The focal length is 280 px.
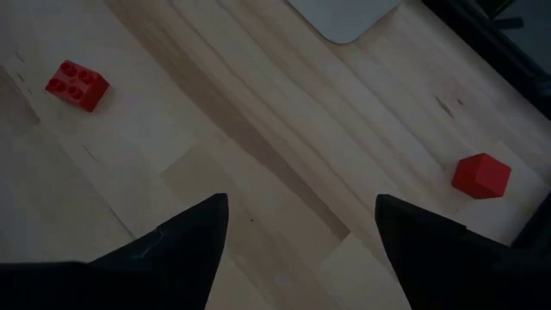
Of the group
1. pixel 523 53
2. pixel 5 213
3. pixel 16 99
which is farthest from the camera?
pixel 523 53

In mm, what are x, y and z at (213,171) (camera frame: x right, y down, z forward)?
(-58, 14, 250)

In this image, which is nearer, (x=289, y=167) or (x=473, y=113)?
(x=289, y=167)

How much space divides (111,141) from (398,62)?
296 mm

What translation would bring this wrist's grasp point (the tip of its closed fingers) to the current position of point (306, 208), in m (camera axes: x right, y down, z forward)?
(0.014, 0.029, 0.143)

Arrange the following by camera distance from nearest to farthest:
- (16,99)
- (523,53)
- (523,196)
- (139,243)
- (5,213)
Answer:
(139,243), (5,213), (16,99), (523,196), (523,53)

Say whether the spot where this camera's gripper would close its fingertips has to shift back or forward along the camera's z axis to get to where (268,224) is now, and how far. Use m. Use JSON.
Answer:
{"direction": "forward", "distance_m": 0.136}

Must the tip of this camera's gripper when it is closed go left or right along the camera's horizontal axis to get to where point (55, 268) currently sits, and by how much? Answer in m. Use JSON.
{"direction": "left", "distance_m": 0.038}

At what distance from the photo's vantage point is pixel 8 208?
0.737 ft

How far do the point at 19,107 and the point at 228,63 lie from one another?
0.618ft

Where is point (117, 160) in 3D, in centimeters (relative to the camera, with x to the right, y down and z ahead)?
(-14.1, 0.4, 24.3)

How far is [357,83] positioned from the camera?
28.7cm

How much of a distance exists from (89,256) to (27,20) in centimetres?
23.0

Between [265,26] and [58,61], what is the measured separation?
0.20 meters

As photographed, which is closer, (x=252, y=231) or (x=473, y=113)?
(x=252, y=231)

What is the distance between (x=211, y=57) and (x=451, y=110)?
25.5 cm

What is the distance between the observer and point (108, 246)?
22.7 cm

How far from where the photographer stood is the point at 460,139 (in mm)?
286

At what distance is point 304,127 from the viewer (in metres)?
0.27

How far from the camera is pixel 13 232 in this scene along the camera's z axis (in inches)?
8.71

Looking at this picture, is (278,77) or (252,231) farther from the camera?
(278,77)

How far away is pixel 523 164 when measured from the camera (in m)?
0.29

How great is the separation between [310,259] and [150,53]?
244mm

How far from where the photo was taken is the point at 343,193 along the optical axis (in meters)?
0.26

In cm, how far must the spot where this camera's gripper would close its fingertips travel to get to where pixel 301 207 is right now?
14.6

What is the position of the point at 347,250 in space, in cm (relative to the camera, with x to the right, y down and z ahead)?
(6.1, 8.4, 24.8)

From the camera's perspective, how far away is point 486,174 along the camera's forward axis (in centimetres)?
24.7
